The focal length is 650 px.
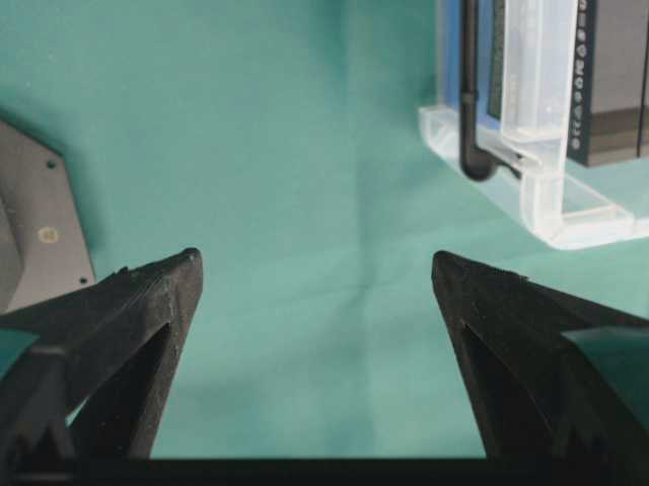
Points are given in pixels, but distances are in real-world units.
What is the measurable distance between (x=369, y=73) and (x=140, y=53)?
0.473 feet

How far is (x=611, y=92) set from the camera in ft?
1.110

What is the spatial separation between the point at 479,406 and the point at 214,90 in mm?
312

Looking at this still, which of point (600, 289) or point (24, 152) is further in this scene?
point (600, 289)

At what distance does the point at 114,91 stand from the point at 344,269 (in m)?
0.201

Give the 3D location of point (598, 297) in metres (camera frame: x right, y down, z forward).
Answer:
(0.241, 0.050, 0.544)

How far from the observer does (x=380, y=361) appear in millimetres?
520

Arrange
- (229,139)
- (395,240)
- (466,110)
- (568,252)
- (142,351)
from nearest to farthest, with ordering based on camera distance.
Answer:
(142,351) → (466,110) → (229,139) → (395,240) → (568,252)

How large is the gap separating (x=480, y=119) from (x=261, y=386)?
266 mm

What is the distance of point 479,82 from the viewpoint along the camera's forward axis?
1.190ft

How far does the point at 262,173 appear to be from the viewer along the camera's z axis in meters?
0.430

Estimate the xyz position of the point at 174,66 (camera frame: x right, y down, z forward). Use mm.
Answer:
(-84, -104, 390)

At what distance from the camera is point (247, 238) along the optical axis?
44.8 centimetres

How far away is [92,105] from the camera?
38.9 centimetres

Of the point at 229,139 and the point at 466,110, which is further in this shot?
the point at 229,139

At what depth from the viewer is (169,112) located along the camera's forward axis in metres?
0.401

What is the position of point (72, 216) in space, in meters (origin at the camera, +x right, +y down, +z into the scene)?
(-0.149, -0.013, 0.398)

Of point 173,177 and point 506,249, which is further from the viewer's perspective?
point 506,249

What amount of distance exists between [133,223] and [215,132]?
0.267ft

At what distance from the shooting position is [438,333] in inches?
20.54

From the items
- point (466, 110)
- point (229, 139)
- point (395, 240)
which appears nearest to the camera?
point (466, 110)

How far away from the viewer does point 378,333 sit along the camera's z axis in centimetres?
50.7

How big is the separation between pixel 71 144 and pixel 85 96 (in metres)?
0.031
